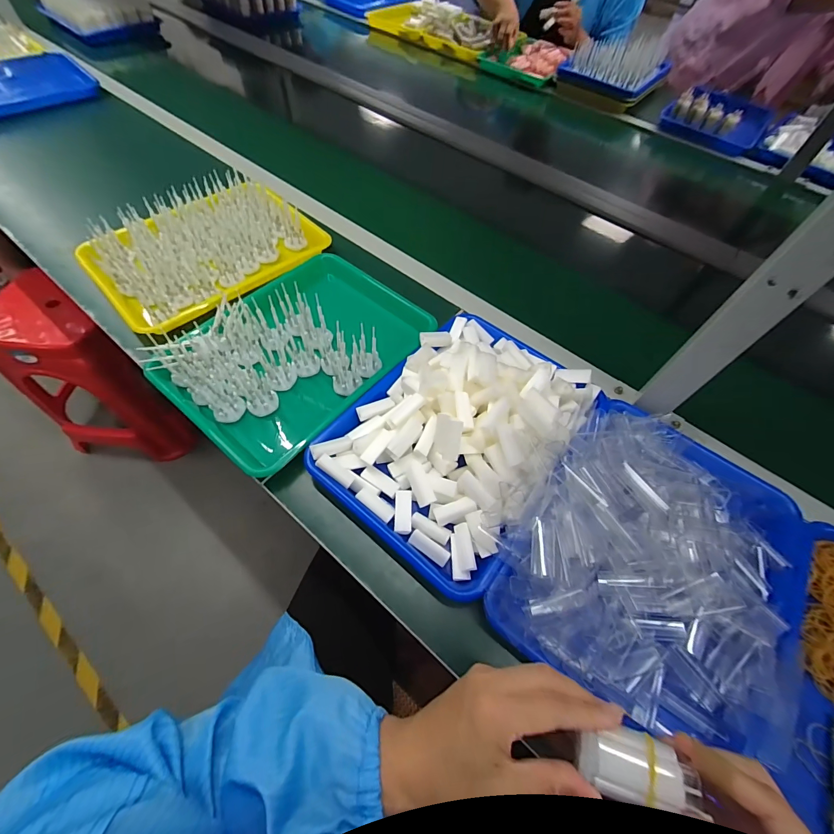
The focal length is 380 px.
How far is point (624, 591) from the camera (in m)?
0.343
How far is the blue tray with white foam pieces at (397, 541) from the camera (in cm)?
45.8
